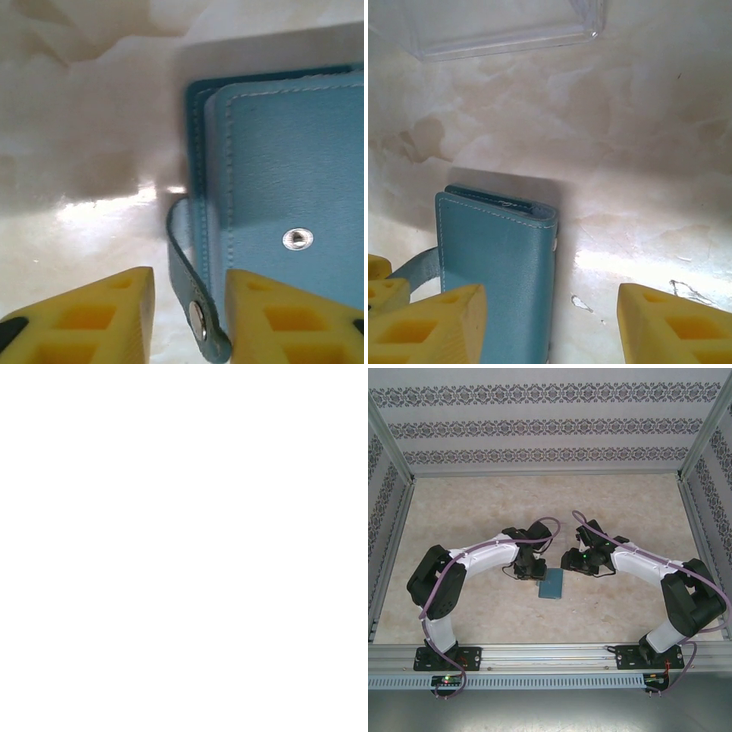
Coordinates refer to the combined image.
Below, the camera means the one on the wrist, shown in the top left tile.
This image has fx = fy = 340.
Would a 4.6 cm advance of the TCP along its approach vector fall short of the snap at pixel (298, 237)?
No
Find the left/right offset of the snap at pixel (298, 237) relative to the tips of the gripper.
3.5 cm right
